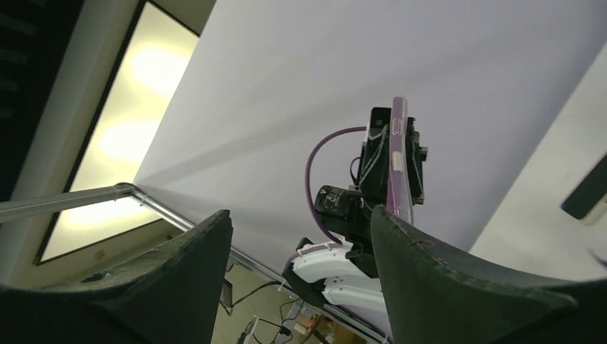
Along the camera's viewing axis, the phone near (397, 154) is 20.9 centimetres out.
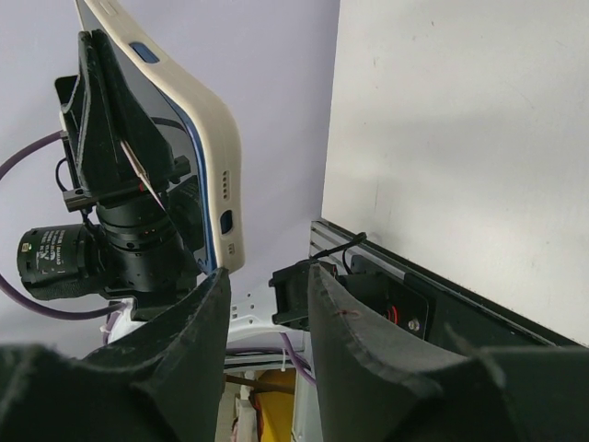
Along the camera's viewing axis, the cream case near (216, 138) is 13.2 centimetres out.
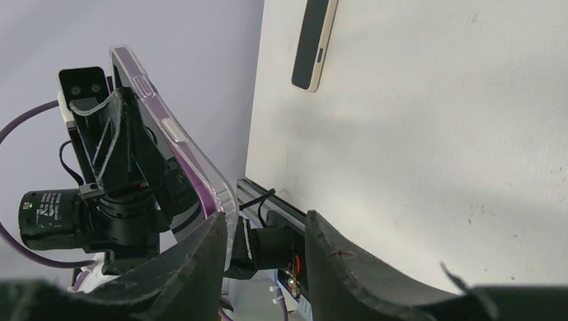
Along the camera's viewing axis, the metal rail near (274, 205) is 62.1 centimetres out.
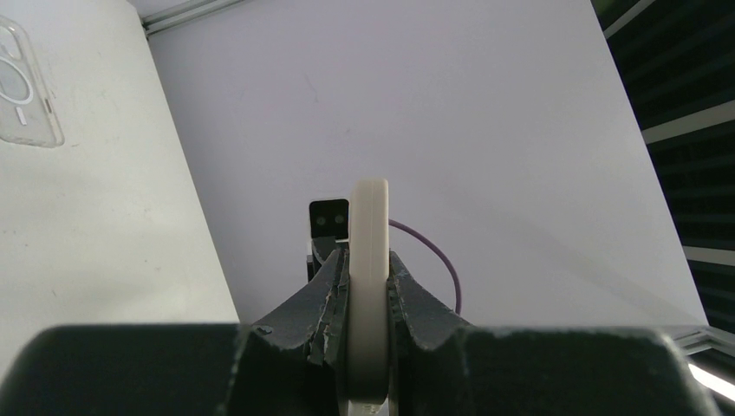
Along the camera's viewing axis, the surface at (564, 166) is 80.0 centimetres out.
